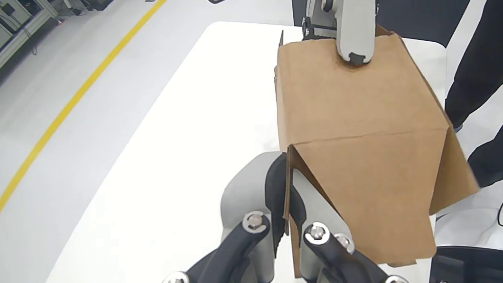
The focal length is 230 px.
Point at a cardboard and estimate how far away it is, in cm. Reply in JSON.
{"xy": [370, 133], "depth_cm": 11.6}
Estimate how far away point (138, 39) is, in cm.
176.7
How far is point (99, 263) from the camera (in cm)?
37.3
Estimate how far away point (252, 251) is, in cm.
7.8
